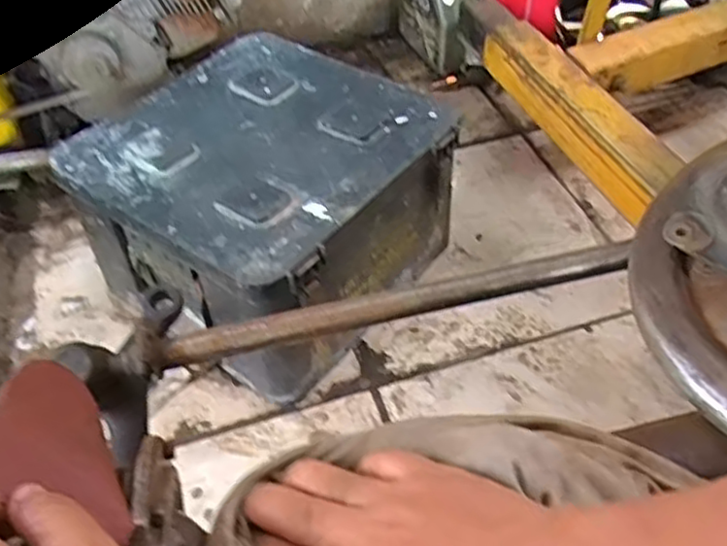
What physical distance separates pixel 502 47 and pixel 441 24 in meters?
0.188

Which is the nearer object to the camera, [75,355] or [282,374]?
[75,355]

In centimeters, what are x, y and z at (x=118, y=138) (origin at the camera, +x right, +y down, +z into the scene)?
(-28.8, -15.8, 81.5)

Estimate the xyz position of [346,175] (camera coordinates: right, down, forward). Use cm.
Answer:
(-1.8, -10.8, 76.9)

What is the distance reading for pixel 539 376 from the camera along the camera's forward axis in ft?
2.753

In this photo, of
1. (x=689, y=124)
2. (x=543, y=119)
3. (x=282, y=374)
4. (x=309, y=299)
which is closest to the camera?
(x=309, y=299)

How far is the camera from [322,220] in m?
0.720

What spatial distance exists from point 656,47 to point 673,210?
2.136ft

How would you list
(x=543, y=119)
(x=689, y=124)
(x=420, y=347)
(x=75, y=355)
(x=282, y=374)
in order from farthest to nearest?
1. (x=689, y=124)
2. (x=543, y=119)
3. (x=420, y=347)
4. (x=282, y=374)
5. (x=75, y=355)

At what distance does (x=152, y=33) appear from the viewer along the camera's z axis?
97.2cm

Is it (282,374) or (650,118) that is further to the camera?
(650,118)

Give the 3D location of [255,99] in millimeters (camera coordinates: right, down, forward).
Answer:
(-135, -218, 869)

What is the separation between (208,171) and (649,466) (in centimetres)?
56.7

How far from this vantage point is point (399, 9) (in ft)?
4.230

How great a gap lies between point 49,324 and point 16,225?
20.4 cm

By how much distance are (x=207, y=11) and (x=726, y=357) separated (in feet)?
2.716

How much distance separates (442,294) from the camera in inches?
18.88

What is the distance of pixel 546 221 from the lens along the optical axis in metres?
1.020

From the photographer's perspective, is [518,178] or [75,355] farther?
[518,178]

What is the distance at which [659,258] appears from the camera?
0.467 m

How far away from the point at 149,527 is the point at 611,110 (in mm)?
791

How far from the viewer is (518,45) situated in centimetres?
101.7

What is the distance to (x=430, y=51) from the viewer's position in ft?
4.064
